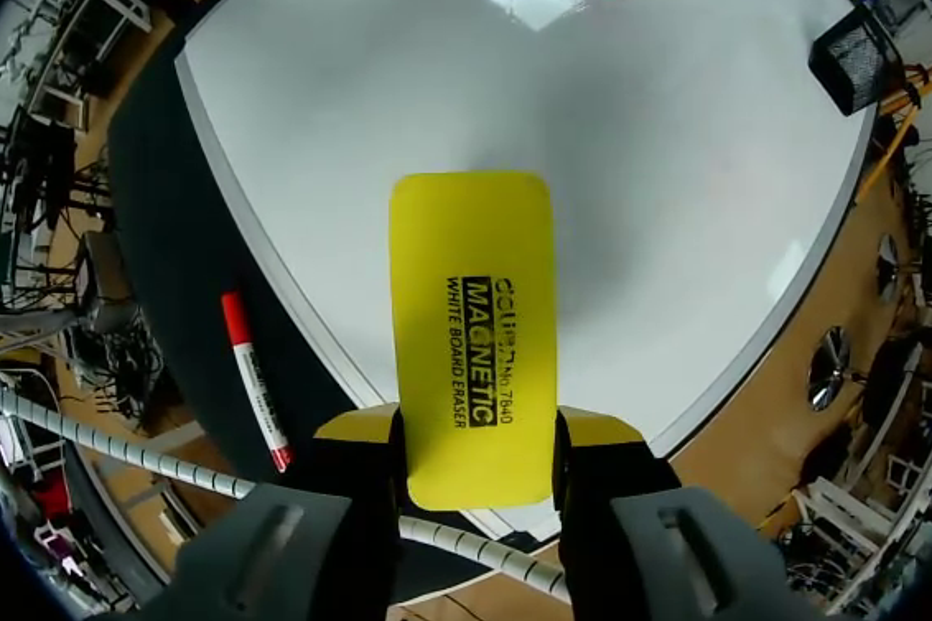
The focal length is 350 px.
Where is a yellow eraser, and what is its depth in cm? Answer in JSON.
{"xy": [473, 251], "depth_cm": 9.4}
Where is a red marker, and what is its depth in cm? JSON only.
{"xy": [275, 437], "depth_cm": 19.1}
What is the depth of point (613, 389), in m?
0.19
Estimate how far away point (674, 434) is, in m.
0.18
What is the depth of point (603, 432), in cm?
8.0
